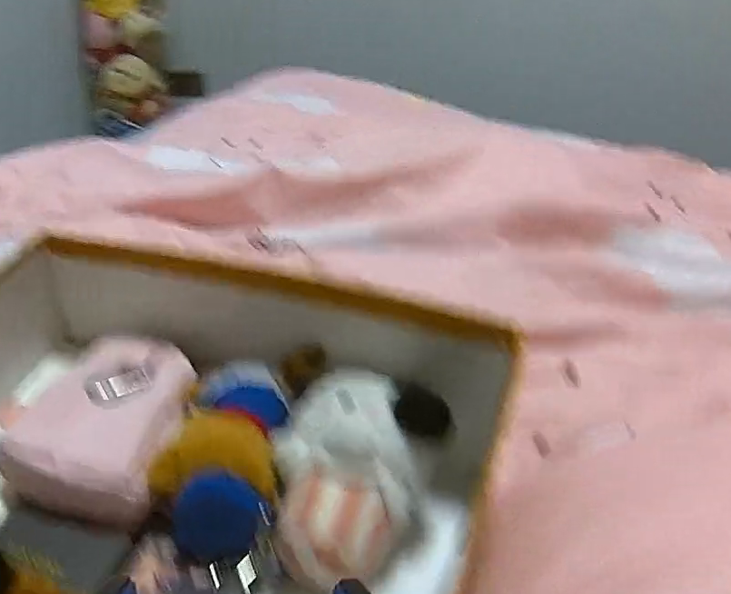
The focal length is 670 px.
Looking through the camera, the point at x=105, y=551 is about 28 cm away.
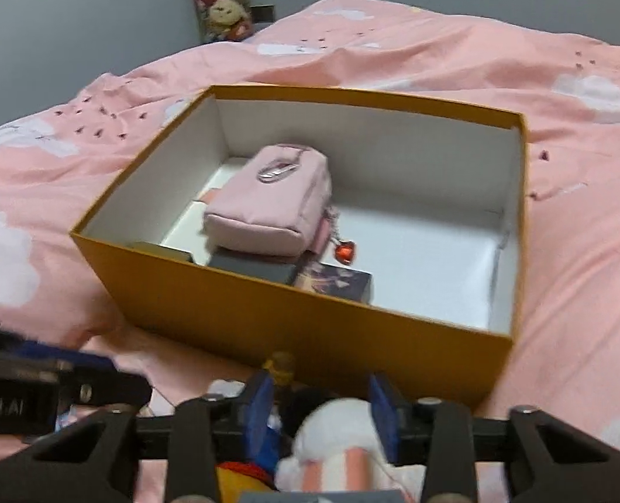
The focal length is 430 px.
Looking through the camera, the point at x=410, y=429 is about 9 cm away.
